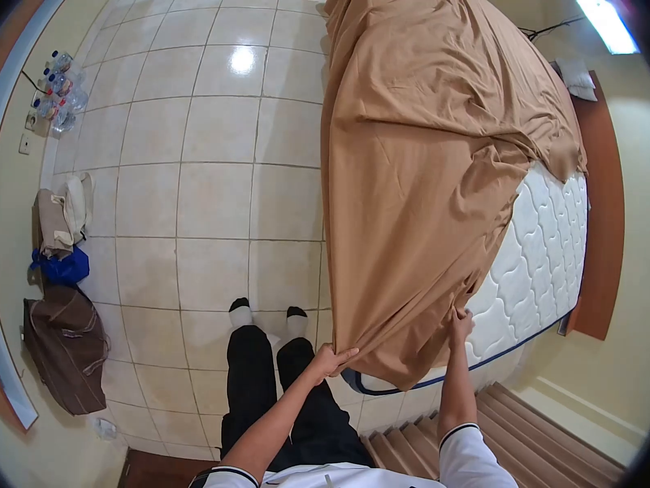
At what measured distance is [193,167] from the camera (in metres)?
0.853

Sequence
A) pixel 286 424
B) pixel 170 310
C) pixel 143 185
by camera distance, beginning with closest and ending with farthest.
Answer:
pixel 286 424
pixel 143 185
pixel 170 310

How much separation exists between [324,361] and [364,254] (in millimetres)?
236

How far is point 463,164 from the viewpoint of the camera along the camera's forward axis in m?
0.558

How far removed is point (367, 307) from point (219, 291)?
0.657m

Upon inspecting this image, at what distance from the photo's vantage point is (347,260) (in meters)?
0.513

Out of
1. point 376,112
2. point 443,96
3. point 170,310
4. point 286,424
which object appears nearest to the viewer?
point 286,424

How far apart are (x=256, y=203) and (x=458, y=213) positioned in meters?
0.710

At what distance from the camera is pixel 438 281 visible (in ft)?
1.795

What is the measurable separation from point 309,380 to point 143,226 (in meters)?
0.860

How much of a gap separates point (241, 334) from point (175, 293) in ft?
1.074

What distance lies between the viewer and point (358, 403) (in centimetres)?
118.8

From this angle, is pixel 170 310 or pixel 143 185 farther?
pixel 170 310

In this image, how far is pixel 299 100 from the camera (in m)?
0.915

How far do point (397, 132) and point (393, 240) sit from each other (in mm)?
243

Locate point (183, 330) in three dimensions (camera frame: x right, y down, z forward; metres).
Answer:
(-0.592, 0.362, 0.887)

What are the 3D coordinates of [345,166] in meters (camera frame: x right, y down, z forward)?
(0.043, -0.161, 0.504)

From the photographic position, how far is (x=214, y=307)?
921 millimetres

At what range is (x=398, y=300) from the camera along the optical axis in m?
0.526

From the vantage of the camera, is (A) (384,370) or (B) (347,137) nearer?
(B) (347,137)

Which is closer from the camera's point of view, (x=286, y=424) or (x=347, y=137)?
(x=286, y=424)

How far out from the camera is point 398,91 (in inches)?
19.77

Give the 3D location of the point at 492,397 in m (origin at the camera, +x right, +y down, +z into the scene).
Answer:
(1.296, 1.145, 1.318)
